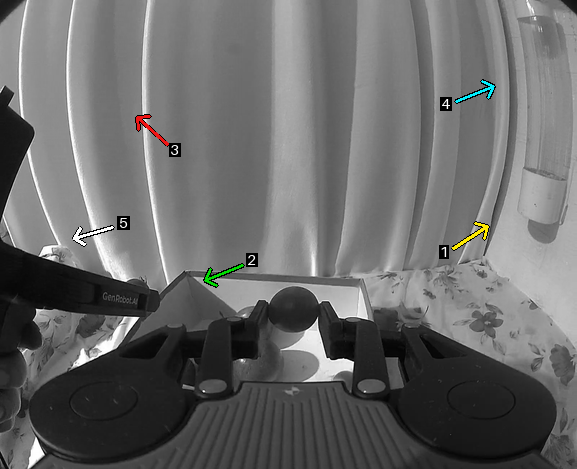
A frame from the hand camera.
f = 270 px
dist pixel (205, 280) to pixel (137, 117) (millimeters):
305
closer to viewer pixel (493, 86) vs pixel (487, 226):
pixel (493, 86)
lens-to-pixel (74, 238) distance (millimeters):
462
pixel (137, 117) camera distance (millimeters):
367
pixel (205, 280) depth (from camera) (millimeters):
418
